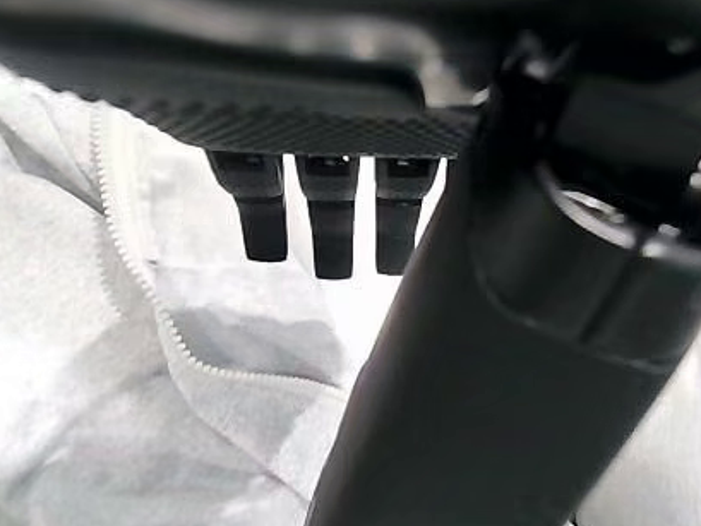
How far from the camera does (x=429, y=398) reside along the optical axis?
0.07m

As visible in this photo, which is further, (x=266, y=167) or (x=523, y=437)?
(x=266, y=167)

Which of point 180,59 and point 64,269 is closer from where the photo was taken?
point 180,59

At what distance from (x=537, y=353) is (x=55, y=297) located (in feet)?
0.67

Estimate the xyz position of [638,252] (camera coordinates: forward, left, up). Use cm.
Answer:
(5.4, -3.0, 0.1)

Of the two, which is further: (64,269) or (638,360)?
(64,269)

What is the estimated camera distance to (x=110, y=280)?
0.714ft

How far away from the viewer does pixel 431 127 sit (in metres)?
0.07

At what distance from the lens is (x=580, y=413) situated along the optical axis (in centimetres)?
6.6

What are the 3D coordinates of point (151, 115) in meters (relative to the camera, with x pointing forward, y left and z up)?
(0.069, 0.025, 0.018)

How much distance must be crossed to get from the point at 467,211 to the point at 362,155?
0.073 ft

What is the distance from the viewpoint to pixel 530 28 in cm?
5.2

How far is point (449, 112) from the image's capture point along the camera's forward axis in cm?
6.1

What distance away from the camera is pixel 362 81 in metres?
0.06

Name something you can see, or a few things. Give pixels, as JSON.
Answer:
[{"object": "cloth", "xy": [146, 456]}]

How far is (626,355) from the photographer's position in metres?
0.06

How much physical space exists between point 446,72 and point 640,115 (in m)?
0.02

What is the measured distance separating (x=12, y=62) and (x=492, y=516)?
8.6 cm
